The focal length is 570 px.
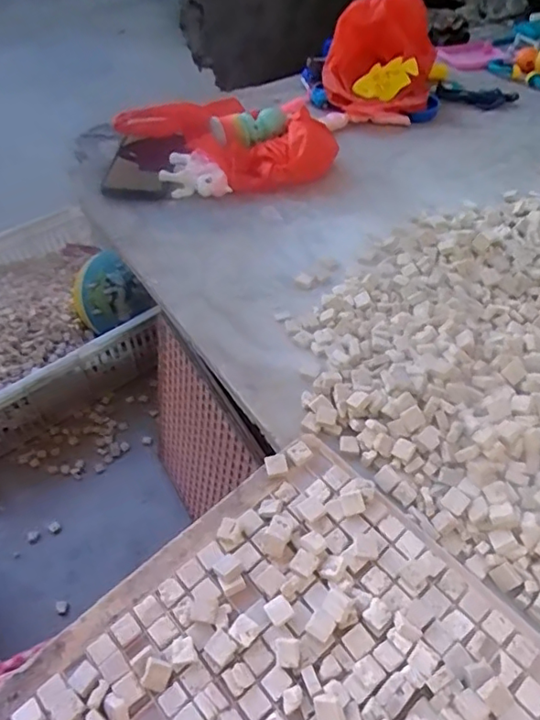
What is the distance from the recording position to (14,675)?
36.0 cm

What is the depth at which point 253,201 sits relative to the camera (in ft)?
2.238

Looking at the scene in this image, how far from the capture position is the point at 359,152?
74.2 cm

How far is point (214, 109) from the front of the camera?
729mm

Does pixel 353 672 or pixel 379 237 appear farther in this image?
pixel 379 237

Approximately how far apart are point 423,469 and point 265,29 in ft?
4.425

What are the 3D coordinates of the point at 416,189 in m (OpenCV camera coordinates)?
(0.179, -0.208, 0.691)

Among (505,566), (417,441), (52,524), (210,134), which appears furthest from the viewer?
(52,524)

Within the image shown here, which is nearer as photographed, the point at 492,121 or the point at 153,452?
the point at 492,121

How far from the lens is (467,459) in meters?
0.415

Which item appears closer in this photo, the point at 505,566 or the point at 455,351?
the point at 505,566

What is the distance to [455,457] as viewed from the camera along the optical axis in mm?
419

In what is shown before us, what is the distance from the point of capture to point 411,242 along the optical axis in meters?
0.597

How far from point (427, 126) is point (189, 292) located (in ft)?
1.513

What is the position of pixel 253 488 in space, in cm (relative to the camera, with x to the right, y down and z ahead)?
(-1.3, 9.8, 43.0)

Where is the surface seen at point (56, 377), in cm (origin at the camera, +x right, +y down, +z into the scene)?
(-36.3, 3.0, 96.2)

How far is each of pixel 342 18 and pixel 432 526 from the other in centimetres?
68.9

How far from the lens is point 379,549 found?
392 mm

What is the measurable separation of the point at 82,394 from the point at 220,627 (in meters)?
0.763

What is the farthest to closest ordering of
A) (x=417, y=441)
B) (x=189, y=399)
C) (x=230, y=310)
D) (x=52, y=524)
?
(x=52, y=524) > (x=189, y=399) > (x=230, y=310) > (x=417, y=441)

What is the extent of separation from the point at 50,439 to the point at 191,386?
0.412 meters

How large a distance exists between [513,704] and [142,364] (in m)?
0.893

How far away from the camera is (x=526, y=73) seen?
0.929 meters
